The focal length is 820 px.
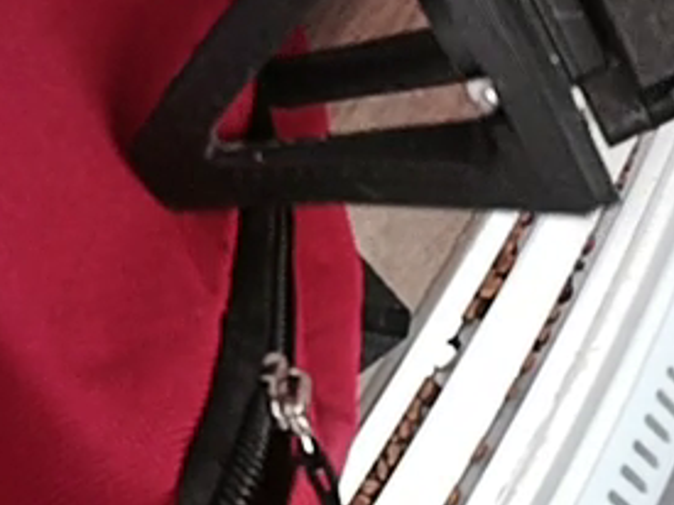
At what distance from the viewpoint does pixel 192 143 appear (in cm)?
14.5

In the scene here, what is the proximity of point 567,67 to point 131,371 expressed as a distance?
92 millimetres

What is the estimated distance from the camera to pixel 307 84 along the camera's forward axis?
17.1 cm

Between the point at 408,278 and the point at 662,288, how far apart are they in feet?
0.379

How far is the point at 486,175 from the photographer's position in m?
0.129

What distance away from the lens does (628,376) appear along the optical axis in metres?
0.292

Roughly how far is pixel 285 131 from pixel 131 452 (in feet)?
0.253

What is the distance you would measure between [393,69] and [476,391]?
130mm

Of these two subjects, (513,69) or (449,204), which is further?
(449,204)

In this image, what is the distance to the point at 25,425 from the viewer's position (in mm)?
139

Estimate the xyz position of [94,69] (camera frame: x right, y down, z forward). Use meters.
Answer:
(-0.049, -0.036, 0.158)

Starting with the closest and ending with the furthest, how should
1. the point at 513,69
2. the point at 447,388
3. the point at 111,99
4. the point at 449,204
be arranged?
the point at 513,69 → the point at 449,204 → the point at 111,99 → the point at 447,388

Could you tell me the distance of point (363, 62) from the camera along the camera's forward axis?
17.0 cm

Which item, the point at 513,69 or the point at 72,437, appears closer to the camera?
the point at 513,69

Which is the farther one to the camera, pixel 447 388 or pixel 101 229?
pixel 447 388

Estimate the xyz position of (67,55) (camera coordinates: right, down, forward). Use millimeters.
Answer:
(-54, -39, 156)

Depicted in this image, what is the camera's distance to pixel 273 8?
0.124m

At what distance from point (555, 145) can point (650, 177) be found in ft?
0.685

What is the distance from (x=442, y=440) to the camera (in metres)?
0.255

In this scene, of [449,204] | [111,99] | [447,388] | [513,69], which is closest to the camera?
[513,69]

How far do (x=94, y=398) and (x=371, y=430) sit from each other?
119 millimetres

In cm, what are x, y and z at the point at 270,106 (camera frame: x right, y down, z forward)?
(-1.4, -3.1, 17.4)

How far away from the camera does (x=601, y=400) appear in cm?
28.5
